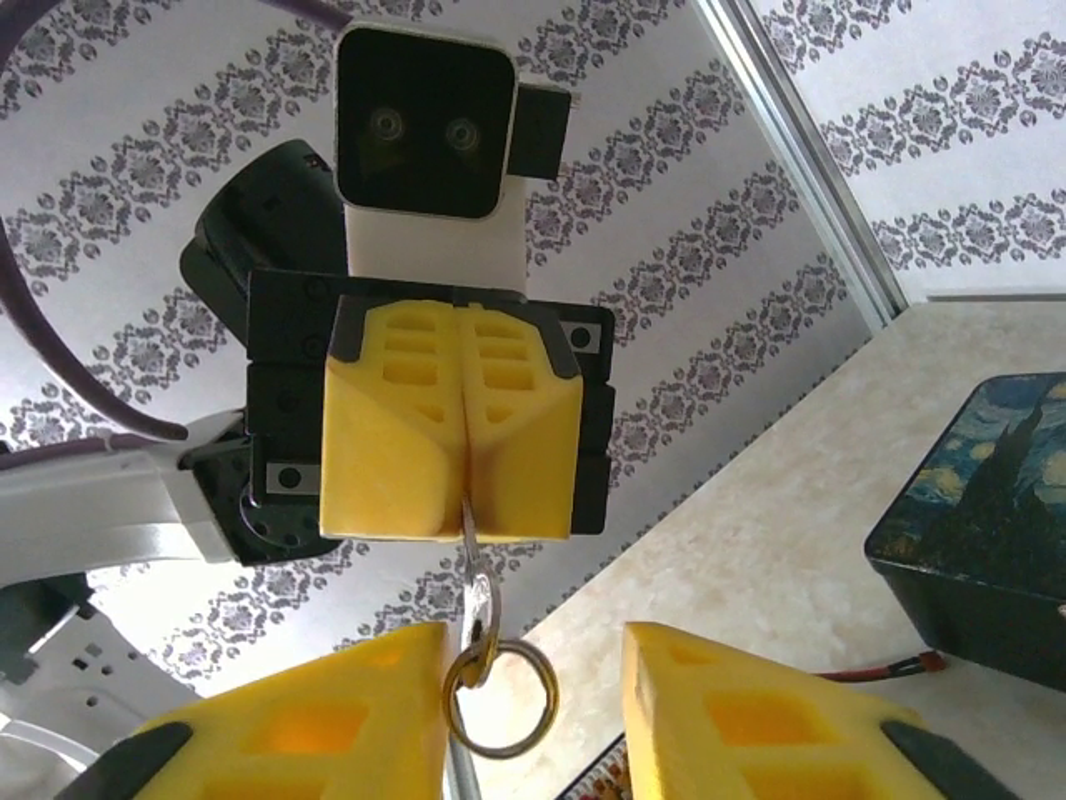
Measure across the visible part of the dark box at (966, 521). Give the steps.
Physical size ≈ 16.8 cm
Endpoints: (966, 404), (966, 657)
Size in the image = 657 − 404 = 253 px
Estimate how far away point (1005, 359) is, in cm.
60.2
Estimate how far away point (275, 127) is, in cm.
64.5
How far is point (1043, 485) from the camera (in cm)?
36.0
